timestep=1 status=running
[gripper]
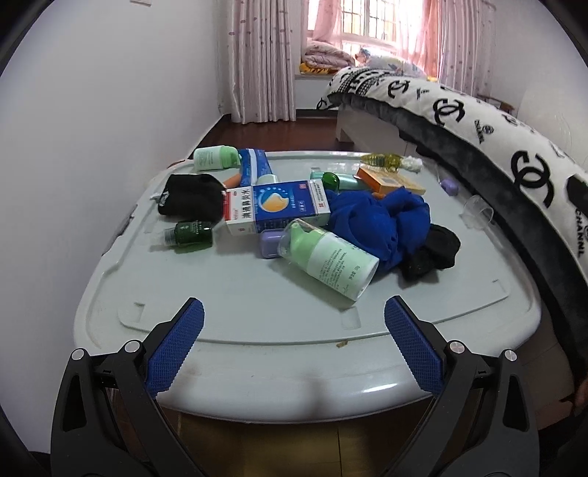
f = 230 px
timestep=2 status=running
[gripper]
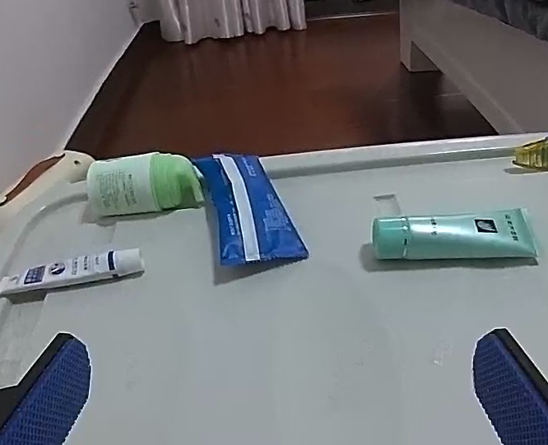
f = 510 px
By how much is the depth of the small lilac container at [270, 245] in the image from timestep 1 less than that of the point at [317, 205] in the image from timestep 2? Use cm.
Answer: 15
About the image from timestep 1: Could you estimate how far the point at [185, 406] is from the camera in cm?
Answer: 13
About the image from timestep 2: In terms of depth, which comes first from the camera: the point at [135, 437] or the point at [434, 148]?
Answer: point at [135, 437]
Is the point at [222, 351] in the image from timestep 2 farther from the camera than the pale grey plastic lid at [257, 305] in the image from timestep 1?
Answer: Yes.
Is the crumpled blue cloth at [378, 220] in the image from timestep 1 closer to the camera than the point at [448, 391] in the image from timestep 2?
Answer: Yes.
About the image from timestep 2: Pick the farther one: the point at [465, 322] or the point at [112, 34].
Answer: point at [112, 34]
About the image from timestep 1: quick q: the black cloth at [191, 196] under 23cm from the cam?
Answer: No.
